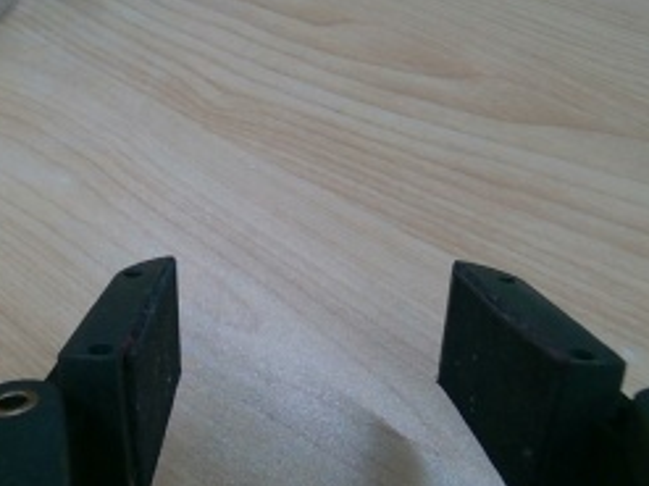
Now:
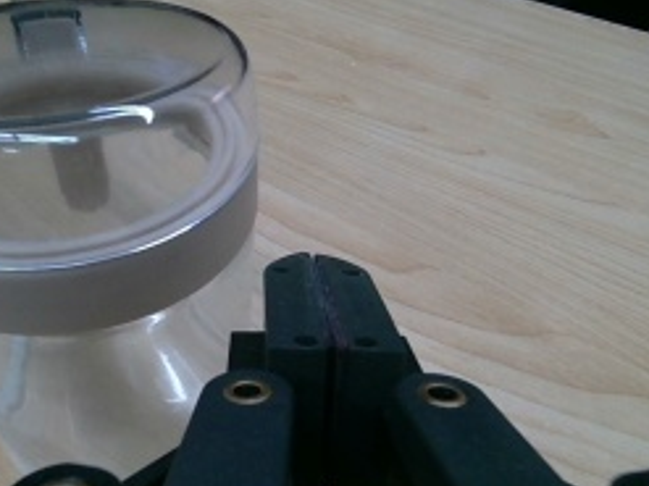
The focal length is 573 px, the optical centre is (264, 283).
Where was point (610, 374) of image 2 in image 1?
[539, 109]
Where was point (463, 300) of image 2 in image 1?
[390, 49]
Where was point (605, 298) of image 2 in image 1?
[541, 48]
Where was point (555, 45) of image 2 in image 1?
out of view
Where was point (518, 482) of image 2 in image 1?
on the gripper
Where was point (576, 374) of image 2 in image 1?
[503, 108]
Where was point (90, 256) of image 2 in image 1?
out of view
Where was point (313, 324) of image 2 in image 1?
on the gripper
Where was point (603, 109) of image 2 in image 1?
out of view
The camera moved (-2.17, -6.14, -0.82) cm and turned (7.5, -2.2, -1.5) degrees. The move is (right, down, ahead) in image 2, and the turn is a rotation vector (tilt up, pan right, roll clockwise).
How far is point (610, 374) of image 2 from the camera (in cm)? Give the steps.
Match in image 1: (539, 109)
Lens distortion: small
Corrected for the turn = (539, 109) rotated by (-7.5, 2.2, 1.5) degrees = (561, 193)
Disparity in y = 193 - 374 = -181 px
Pixels from centre = 193 - 283 = -90 px
Depth = (focal length * move down - pixels from centre * move ahead) / disparity = (573 * (-6.14) - (-90) * (-0.82)) / (-181) = (-3518.22 - 73.8) / (-181) = -3592.02 / (-181) = 19.8 cm
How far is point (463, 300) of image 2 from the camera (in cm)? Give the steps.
Match in image 1: (390, 49)
Lens distortion: small
Corrected for the turn = (390, 49) rotated by (-7.5, 2.2, 1.5) degrees = (412, 134)
Disparity in y = 134 - 300 = -166 px
Pixels from centre = 134 - 283 = -149 px
Depth = (focal length * move down - pixels from centre * move ahead) / disparity = (573 * (-6.14) - (-149) * (-0.82)) / (-166) = (-3518.22 - 122.18) / (-166) = -3640.4 / (-166) = 21.9 cm
